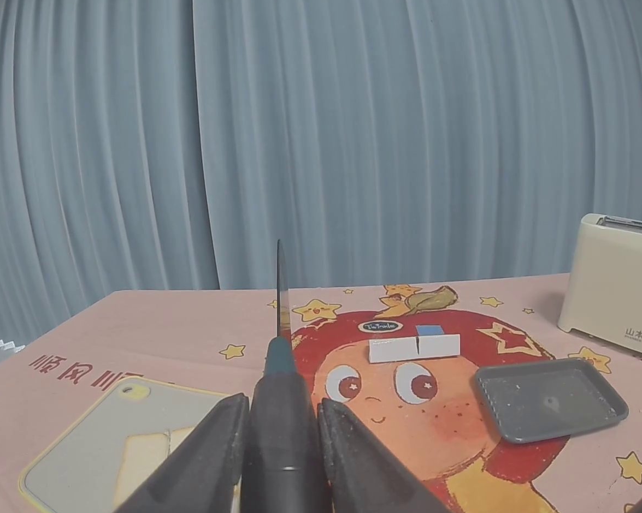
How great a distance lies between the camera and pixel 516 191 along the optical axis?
3.211 ft

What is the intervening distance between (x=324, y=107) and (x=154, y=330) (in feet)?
2.885

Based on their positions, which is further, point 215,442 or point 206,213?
point 206,213

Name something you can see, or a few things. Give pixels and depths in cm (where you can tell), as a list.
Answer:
- small white-and-blue block (410, 346): 33.9 cm
- knife handle (281, 447): 6.7 cm
- dark grey tray (549, 398)

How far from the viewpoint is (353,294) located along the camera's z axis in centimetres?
54.4

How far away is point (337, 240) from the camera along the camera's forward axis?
106.8 cm

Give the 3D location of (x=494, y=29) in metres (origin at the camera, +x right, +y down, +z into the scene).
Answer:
(0.673, -0.837, 0.805)

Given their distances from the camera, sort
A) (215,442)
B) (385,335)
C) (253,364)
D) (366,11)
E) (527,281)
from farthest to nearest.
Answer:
(366,11), (527,281), (385,335), (253,364), (215,442)

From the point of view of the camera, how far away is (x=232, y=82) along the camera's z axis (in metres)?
0.928

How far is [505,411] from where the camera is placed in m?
0.234

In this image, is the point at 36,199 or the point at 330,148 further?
the point at 36,199

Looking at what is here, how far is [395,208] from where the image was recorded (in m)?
1.019

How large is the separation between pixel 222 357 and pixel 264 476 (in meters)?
0.337

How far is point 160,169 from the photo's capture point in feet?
3.294

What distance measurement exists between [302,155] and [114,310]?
788 mm

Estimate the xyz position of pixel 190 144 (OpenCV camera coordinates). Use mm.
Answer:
(-487, -431, 970)

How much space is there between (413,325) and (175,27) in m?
1.274

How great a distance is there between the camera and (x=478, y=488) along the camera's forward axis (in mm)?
171
